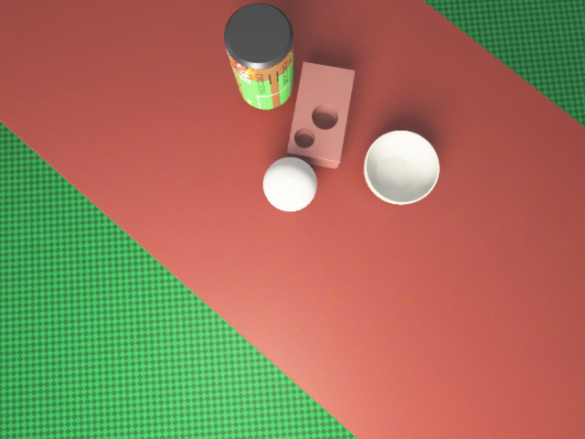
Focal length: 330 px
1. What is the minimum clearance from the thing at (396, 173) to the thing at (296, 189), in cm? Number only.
6
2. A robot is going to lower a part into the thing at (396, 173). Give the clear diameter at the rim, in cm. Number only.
9
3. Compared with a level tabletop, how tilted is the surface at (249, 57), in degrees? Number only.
1
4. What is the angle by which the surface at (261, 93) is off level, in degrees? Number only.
90
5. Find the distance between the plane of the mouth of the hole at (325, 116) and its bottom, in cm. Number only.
3
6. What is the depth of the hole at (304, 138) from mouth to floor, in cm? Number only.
2
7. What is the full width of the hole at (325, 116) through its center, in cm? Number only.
3
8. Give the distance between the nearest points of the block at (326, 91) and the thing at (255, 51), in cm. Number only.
1
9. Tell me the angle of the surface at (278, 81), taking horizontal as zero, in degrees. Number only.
90
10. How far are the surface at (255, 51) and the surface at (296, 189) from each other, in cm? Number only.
15
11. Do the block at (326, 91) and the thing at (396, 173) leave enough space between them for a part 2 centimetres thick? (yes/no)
Yes.
